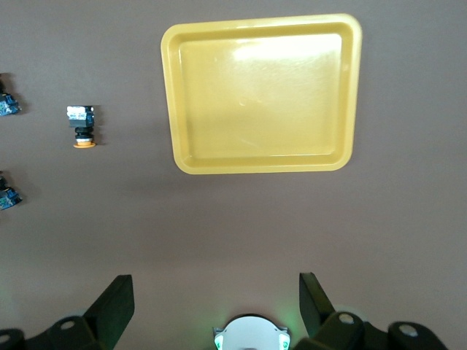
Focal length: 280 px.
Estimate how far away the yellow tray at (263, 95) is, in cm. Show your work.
Physical size ≈ 33.3 cm
Opposite edges: (166, 100), (357, 91)
Apparent size = √((357 − 166)² + (100 − 91)²) = 191 px
Depth = focal length × physical size / apparent size = 280 × 33.3 / 191 = 48.8 cm
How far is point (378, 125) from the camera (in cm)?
51.8
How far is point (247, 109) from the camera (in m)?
0.526
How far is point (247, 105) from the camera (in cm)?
52.3
